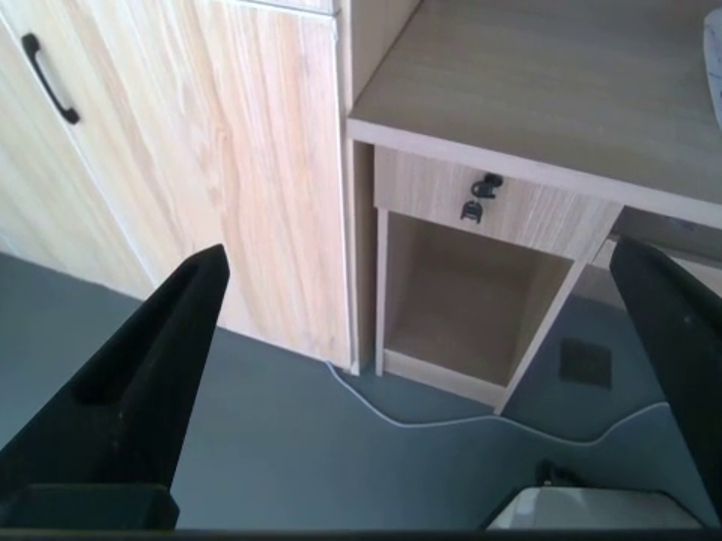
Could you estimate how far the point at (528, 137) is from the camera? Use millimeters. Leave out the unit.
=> 546
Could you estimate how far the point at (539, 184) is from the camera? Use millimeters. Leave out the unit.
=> 553
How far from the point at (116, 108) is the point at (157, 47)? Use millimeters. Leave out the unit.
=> 148
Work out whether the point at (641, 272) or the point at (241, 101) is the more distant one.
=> point at (241, 101)
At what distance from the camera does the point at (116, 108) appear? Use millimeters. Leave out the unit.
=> 677
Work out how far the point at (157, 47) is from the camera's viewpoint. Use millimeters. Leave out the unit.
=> 573
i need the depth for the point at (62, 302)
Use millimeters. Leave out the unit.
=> 1299
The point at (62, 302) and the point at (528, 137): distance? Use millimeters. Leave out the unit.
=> 1249
